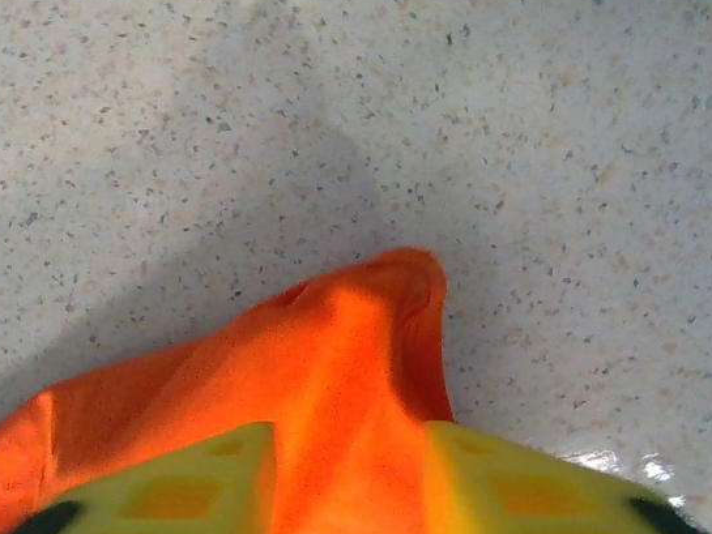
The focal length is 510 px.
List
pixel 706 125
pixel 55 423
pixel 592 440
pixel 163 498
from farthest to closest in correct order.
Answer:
pixel 55 423
pixel 592 440
pixel 706 125
pixel 163 498

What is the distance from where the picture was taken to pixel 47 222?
0.736 ft

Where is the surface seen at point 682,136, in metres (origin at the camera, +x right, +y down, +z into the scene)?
(0.115, -0.046, 0.181)

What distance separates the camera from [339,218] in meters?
0.204

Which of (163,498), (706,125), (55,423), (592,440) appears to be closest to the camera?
(163,498)

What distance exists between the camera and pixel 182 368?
0.212 meters

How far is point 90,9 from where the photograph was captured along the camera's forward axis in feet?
0.680

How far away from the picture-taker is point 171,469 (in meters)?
0.072

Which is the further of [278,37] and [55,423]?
[55,423]

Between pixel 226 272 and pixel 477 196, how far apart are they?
10.6 cm

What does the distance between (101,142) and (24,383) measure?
0.398ft

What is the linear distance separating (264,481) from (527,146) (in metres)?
0.155

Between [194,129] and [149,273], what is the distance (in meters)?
0.065

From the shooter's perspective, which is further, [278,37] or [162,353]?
[162,353]

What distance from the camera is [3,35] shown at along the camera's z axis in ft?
0.706

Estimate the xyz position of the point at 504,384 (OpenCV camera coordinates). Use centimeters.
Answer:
(5.8, 4.6, 20.3)

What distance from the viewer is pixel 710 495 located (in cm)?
19.7

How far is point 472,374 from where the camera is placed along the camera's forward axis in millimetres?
204

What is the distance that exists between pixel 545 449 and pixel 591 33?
0.516ft

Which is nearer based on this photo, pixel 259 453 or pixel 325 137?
pixel 259 453

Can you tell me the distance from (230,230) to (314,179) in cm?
4.1

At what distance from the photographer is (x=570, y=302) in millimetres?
195

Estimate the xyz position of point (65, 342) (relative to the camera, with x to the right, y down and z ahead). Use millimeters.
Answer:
(-134, 35, 231)
